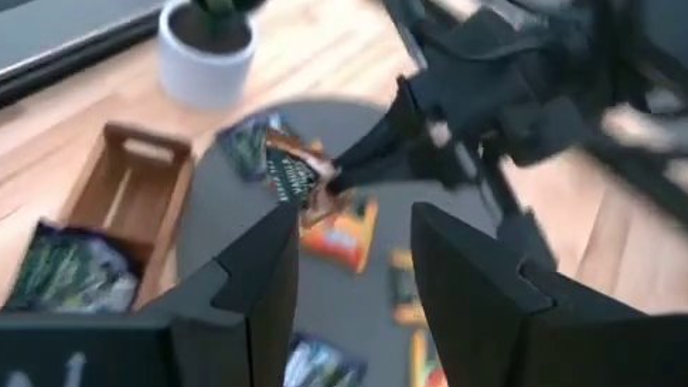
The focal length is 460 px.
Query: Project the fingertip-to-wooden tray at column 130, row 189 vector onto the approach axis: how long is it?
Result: For the fingertips to be even with the wooden tray, the arm must advance 257 millimeters.
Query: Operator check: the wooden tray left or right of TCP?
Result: Relative to the end effector, the wooden tray falls on the left.
